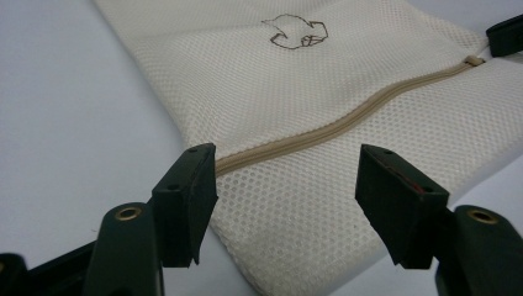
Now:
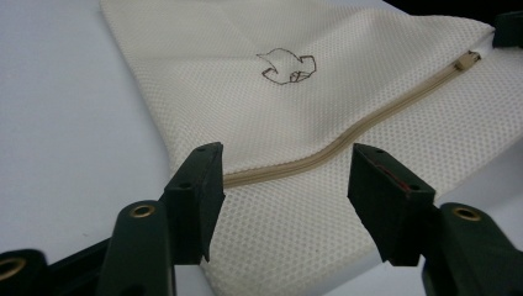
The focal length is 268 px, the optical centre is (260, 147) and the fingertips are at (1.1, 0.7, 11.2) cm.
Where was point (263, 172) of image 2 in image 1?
[285, 143]
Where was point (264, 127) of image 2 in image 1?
[279, 96]
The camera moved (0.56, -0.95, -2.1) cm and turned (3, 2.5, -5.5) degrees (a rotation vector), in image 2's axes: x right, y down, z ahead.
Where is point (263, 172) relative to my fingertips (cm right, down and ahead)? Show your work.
Match in image 1: (285, 143)
Lens distortion: small
With the camera's turn undone = (285, 143) rotated by (-3, -2.5, 5.5) degrees = (273, 159)
Parallax in y = 159 − 172 = -13 px
Pixels from centre = 159 − 147 = 12 px
Depth = (focal length × move down − pixels from centre × move ahead) / parallax = (268 × (-0.95) − 12 × (-2.1)) / (-13) = (-254.6 − (-25.2)) / (-13) = -229.4 / (-13) = 17.6 cm
Right of the camera = (x − centre x) × depth / focal length = (263 − 260) × 17.6 / 268 = 0.2 cm
Down from the camera = (y − centre y) × depth / focal length = (172 − 147) × 17.6 / 268 = 1.6 cm
Offset = (right, down, depth) − fingertips = (0.2, 1.6, 17.6) − (1.1, 0.7, 11.2) = (-0.9, 0.9, 6.4) cm
Between the fingers? no
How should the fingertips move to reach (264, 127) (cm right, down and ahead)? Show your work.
Match in image 1: (279, 96)
Lens distortion: small
With the camera's turn undone = (279, 96) rotated by (-3, -2.5, 5.5) degrees = (271, 112)
Parallax in y = 112 − 127 = -15 px
Pixels from centre = 112 − 147 = -35 px
Depth = (focal length × move down − pixels from centre × move ahead) / parallax = (268 × (-0.95) − (-35) × (-2.1)) / (-15) = (-254.6 − 73.5) / (-15) = -328.1 / (-15) = 21.9 cm
Right of the camera = (x − centre x) × depth / focal length = (264 − 260) × 21.9 / 268 = 0.3 cm
Down from the camera = (y − centre y) × depth / focal length = (127 − 147) × 21.9 / 268 = -1.6 cm
Offset = (right, down, depth) − fingertips = (0.3, -1.6, 21.9) − (1.1, 0.7, 11.2) = (-0.8, -2.3, 10.7) cm
Between the fingers? no
